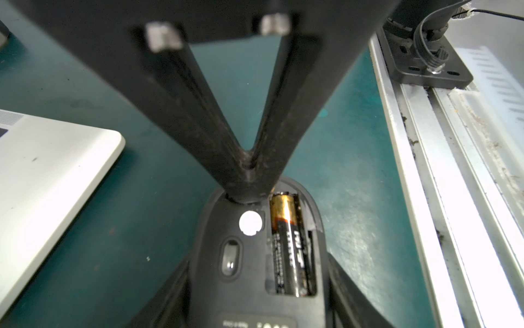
Input: sideways + vertical offset from gripper axis to the black mouse at (244, 255)
Answer in a sentence.
Output: The sideways and vertical offset from the gripper's axis to the black mouse at (244, 255) is 0.006 meters to the left and 0.025 meters up.
Input: What depth does the camera see the black mouse at (244, 255) at? Answer in a sentence.
Output: From the viewpoint of this photo, the black mouse at (244, 255) is 0.071 meters away.
